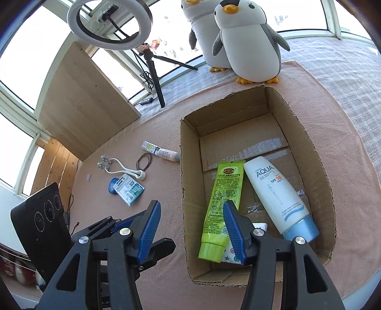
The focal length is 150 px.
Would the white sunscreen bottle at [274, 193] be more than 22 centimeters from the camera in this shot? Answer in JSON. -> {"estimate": false}
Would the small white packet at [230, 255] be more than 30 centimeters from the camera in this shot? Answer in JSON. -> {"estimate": false}
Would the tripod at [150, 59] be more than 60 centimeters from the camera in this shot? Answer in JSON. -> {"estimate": false}
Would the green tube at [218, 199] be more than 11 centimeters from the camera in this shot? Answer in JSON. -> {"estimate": true}
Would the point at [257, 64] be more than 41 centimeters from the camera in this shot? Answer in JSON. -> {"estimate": false}
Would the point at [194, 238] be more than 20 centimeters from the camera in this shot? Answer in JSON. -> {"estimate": false}
